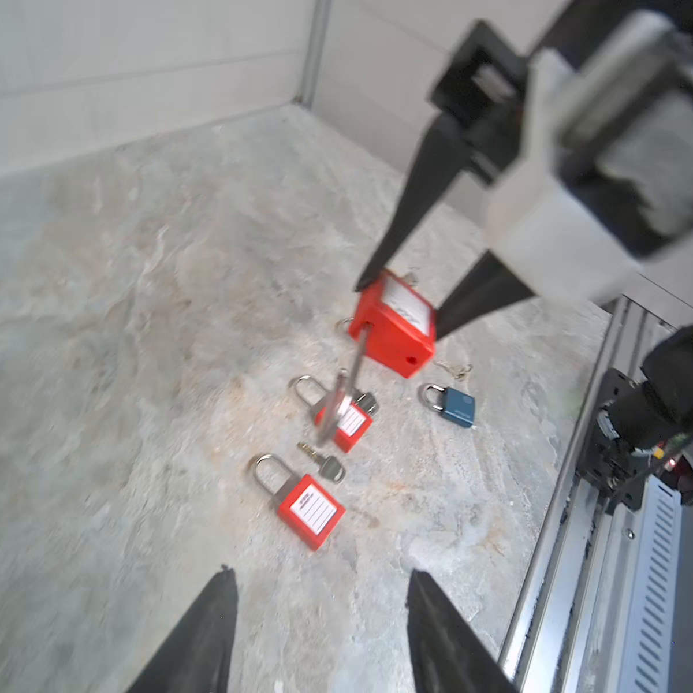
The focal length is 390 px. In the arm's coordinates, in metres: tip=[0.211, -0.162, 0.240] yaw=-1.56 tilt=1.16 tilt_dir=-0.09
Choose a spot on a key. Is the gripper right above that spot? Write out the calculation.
Key: pixel (330, 465)
Going straight down, the gripper lands at: (244, 668)
Gap right in the picture: about 0.065 m
Gap up in the picture: about 0.147 m
Picture right, in the arm's axes = (cos(yaw), sin(yaw)) = (cos(-1.56), sin(-1.56)) = (0.011, -1.000)
Picture up, in the arm's axes = (-sin(yaw), cos(yaw)) = (1.000, 0.011)
Move = gap right * picture right + gap up * picture up = 0.065 * (0.011, -1.000) + 0.147 * (1.000, 0.011) = (0.148, -0.063) m
New position = tip + move = (0.211, -0.162) + (0.148, -0.063) = (0.359, -0.225) m
Length of the move = sqrt(0.148^2 + (-0.063)^2) = 0.161 m
Lined up (within 0.02 m)? 0.161 >= 0.02, so no
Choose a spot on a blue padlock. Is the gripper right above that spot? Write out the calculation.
Blue padlock: pixel (457, 402)
Going straight down, the gripper lands at: (244, 668)
Gap right in the picture: about 0.212 m
Gap up in the picture: about 0.227 m
Picture right, in the arm's axes = (cos(yaw), sin(yaw)) = (cos(-1.56), sin(-1.56)) = (0.011, -1.000)
Picture up, in the arm's axes = (-sin(yaw), cos(yaw)) = (1.000, 0.011)
Move = gap right * picture right + gap up * picture up = 0.212 * (0.011, -1.000) + 0.227 * (1.000, 0.011) = (0.229, -0.210) m
New position = tip + move = (0.211, -0.162) + (0.229, -0.210) = (0.440, -0.372) m
Length of the move = sqrt(0.229^2 + (-0.210)^2) = 0.311 m
Lined up (within 0.02 m)? 0.311 >= 0.02, so no
